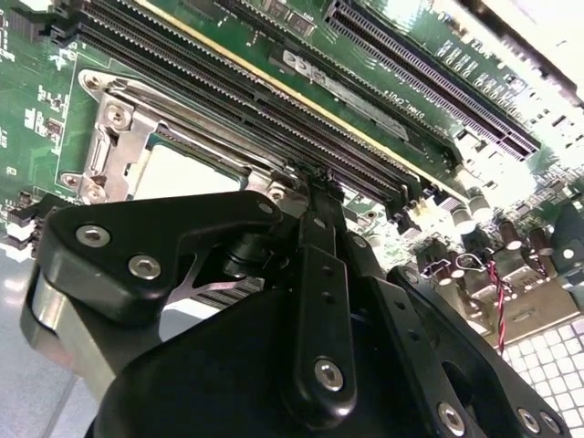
<question>Need the closer of the spot at 229,316 and the cpu at pixel 178,172 to the camera.</question>
<answer>The spot at 229,316.</answer>
<question>How far does the spot at 90,130 lie from the point of view of this shot (m)? Round it.</question>
<answer>0.15 meters.</answer>
<question>Depth reading at the spot at 161,261 (m)? Round it.</question>
<answer>0.08 meters.</answer>
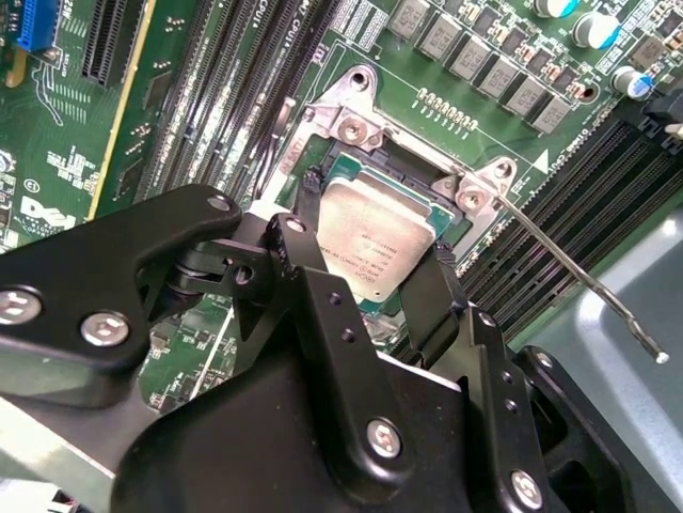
<question>Need the closer of the cpu at pixel 378,241 and the spot at 454,367 to the camera.</question>
<answer>The spot at 454,367.</answer>
<question>How far does the spot at 258,15 lie from the point of view of this shot (m)? Round it.</question>
<answer>0.12 meters.</answer>
<question>Depth reading at the spot at 536,151 (m)? Round it.</question>
<answer>0.14 meters.</answer>
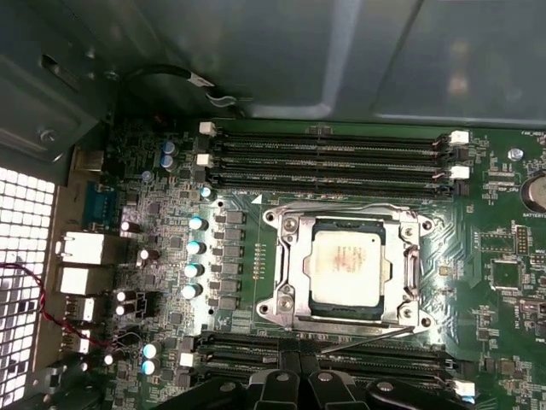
<question>How far does the thin silver cpu cover at pixel 409,266 lie from the point of view of this shot (m)? Round it.</question>
<answer>0.19 meters.</answer>
<question>Depth reading at the green board at pixel 503,283 (m)? Round it.</question>
<answer>0.19 meters.</answer>
